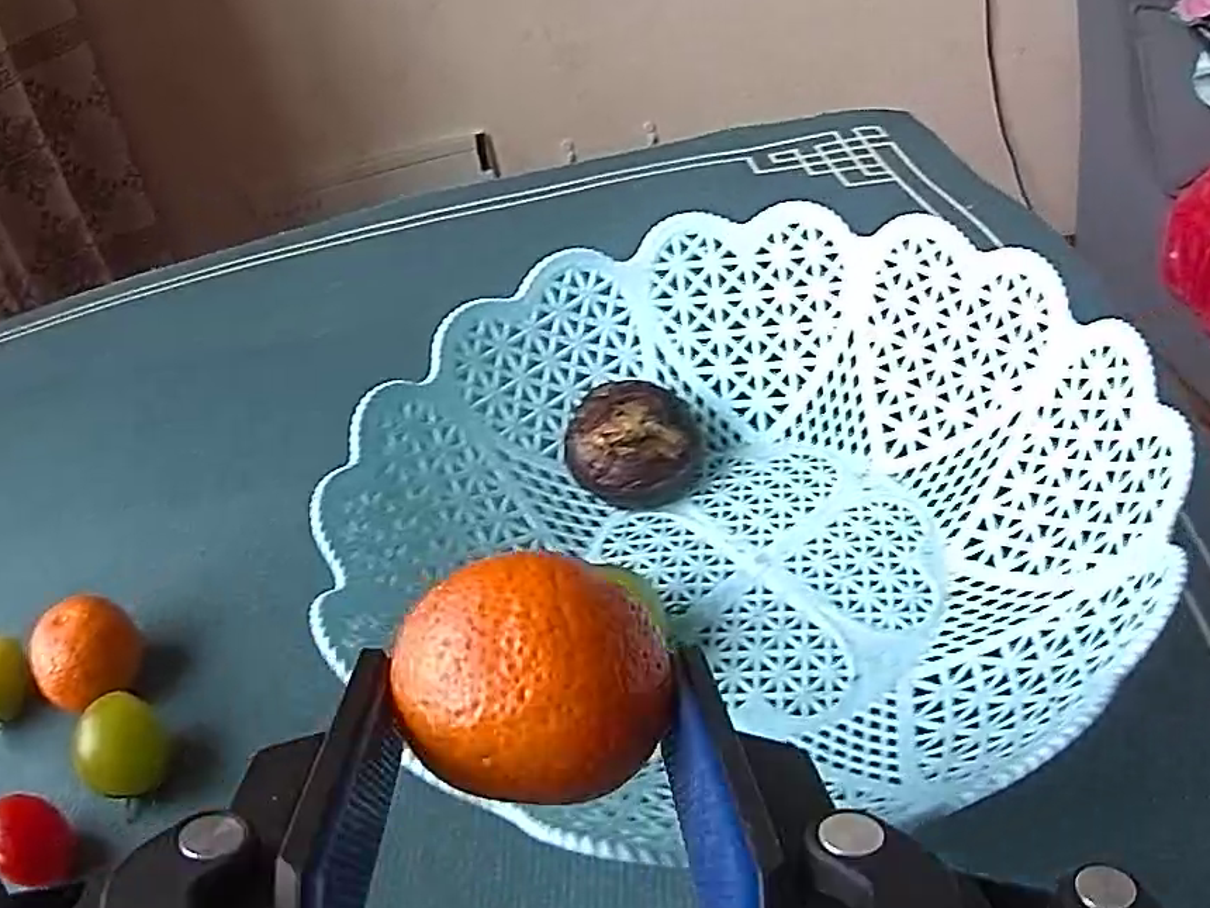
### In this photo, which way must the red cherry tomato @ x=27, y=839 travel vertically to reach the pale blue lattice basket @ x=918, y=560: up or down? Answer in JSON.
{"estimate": "up"}

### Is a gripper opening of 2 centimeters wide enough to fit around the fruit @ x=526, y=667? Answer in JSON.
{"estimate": false}

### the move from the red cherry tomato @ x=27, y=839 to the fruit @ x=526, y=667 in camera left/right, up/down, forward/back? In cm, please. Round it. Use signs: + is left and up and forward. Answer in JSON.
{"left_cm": -14, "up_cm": 8, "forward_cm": -10}

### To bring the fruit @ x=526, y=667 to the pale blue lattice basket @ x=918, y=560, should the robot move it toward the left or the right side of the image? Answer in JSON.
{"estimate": "right"}

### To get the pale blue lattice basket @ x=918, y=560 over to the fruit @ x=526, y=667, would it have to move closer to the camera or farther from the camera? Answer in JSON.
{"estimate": "closer"}

